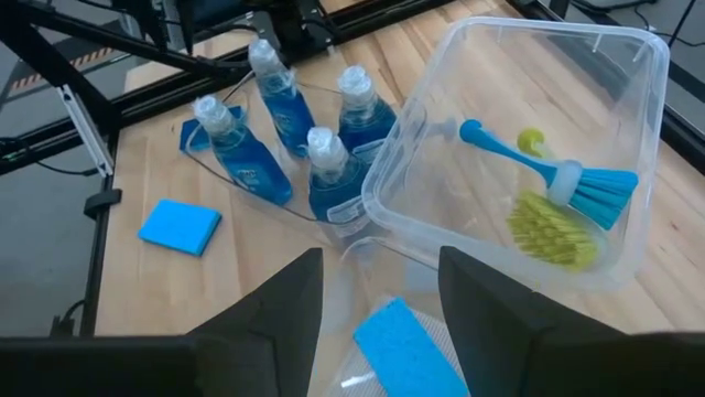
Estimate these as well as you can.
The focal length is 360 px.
<question>Sideways distance, fingertips to the blue brush? Answer in a sentence.</question>
<answer>That's 5.8 inches to the right.</answer>
<question>In this wrist-cam shot, should you move up or down to point straight at the light-blue sponge located at <414, 371>? Tell me briefly.</question>
<answer>Down, in its own frame.</answer>
<question>how far to the blue sponge located at <180, 225> from the fingertips
Tell me briefly.</question>
<answer>17.5 inches away.</answer>
<question>Lateral offset direction of the light-blue sponge located at <414, 371> relative to the TCP: left or right? Tell me briefly.</question>
<answer>Right, I think.</answer>
<question>Distance the end effector must still advance to draw level with the light-blue sponge located at <414, 371>? Answer in a sentence.</question>
<answer>It's 6.0 inches.</answer>
